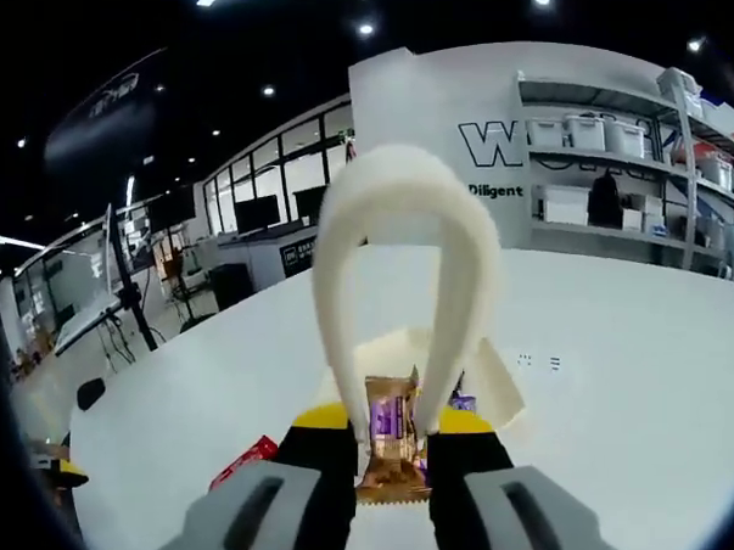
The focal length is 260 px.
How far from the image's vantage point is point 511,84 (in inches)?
59.64

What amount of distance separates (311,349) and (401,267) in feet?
1.322

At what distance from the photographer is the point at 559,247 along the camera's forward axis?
64.15 inches

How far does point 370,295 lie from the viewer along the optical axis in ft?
1.836

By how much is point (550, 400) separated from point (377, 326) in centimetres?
29.3

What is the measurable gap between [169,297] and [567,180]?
572.7 centimetres

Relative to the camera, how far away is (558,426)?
0.548 ft

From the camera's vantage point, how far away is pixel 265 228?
2.756m

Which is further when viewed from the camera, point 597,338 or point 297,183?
point 297,183

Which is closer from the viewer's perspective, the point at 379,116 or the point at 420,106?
the point at 420,106

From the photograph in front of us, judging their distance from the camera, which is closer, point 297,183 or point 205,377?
point 205,377

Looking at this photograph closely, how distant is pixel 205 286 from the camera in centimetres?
373.0

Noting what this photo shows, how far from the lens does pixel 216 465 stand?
0.597ft

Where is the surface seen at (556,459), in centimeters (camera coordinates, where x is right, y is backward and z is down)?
(16.5, -13.5, 16.4)

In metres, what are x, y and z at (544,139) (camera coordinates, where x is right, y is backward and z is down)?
(1.140, -1.217, -0.926)

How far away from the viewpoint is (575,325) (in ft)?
1.002

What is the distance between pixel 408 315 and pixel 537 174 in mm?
1936
